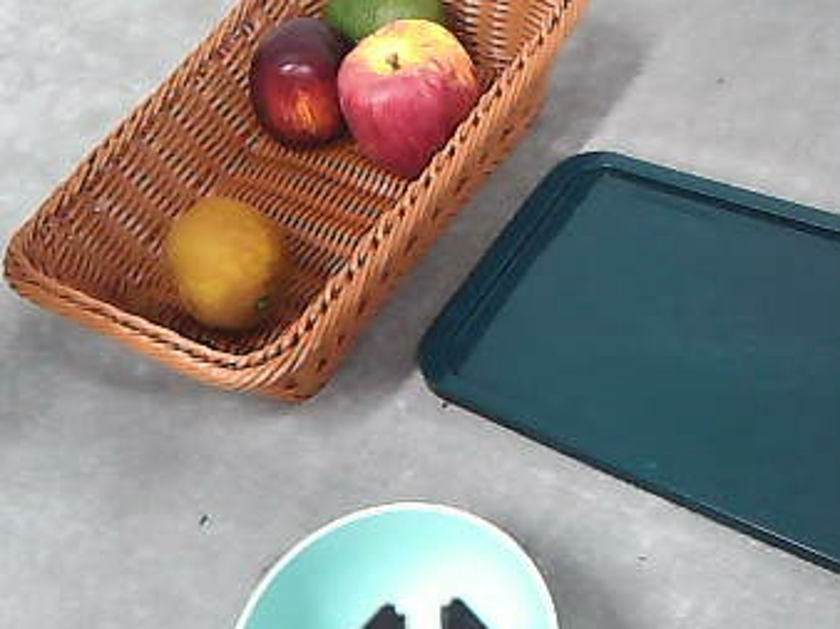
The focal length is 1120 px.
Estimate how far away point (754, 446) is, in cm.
46.0
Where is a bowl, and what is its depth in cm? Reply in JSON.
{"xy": [485, 575], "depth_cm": 42.7}
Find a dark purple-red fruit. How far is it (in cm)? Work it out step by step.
Position in the image: (294, 78)
Edge pixels: (294, 145), (298, 18)
Size in the image = √((298 - 294)² + (145 - 18)²) = 127 px
Actual size ≈ 6.7 cm
Depth = focal length · actual size / size in the image = 1120 · 6.7 / 127 = 59.1 cm
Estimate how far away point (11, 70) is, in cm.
77.5
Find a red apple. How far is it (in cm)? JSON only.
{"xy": [403, 93], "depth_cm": 54.7}
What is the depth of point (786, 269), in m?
0.51
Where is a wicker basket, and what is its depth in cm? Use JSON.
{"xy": [137, 264], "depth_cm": 61.5}
